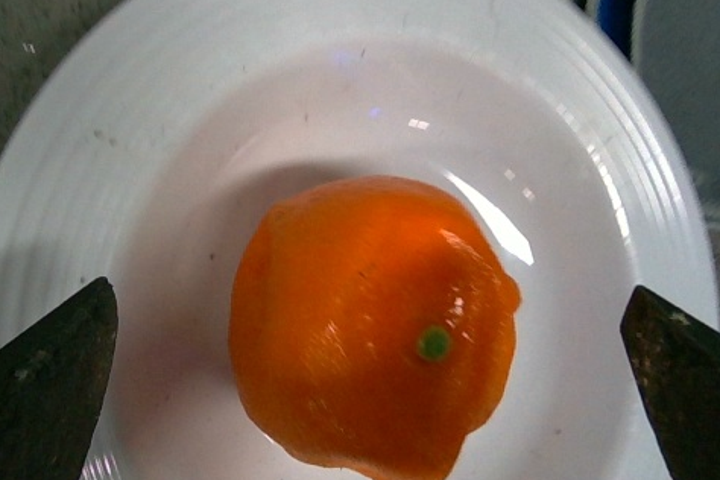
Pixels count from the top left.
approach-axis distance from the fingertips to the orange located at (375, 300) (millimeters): 18
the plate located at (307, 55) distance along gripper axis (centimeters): 8.4
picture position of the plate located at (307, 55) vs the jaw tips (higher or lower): higher
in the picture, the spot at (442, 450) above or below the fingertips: below
